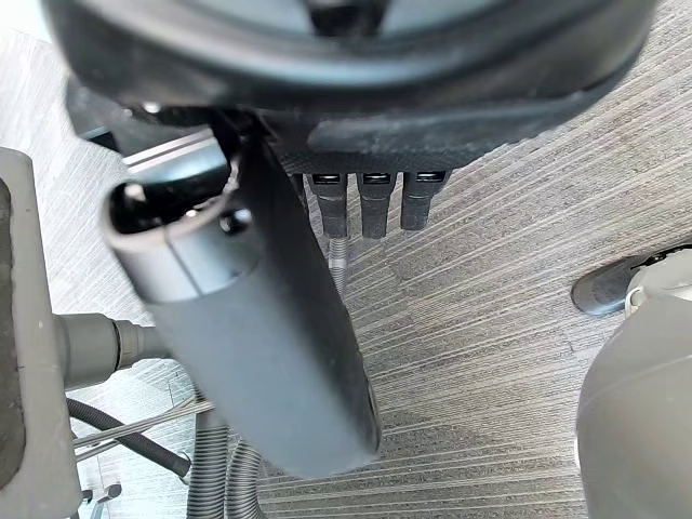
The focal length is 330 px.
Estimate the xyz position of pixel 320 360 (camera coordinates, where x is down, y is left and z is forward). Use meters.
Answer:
(0.020, 0.006, 0.066)

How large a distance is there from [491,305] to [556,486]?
0.337 metres

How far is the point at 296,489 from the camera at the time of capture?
889mm

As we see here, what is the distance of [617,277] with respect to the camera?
520mm

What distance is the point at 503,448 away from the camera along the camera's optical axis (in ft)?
2.054

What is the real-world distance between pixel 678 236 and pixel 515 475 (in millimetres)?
499

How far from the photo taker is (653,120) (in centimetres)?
50.6

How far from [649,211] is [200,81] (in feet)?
2.239

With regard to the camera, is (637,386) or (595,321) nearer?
(637,386)

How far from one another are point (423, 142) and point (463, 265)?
2.101ft

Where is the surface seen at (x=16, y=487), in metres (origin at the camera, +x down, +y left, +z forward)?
(0.130, 0.194, 0.181)

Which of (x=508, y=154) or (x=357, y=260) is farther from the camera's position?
(x=357, y=260)

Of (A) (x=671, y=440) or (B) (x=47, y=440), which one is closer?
(A) (x=671, y=440)

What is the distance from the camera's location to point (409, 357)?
72.6cm

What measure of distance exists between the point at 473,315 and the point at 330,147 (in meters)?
0.648

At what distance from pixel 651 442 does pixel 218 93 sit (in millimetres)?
230

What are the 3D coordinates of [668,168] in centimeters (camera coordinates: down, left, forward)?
(-14.9, -49.8, 49.7)

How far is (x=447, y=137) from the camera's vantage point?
0.060m

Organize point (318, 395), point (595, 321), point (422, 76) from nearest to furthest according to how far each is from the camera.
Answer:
point (422, 76), point (318, 395), point (595, 321)

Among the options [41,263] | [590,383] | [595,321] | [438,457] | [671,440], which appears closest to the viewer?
[671,440]

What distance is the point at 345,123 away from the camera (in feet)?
0.188

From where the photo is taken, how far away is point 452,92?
0.156ft

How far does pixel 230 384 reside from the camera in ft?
0.199
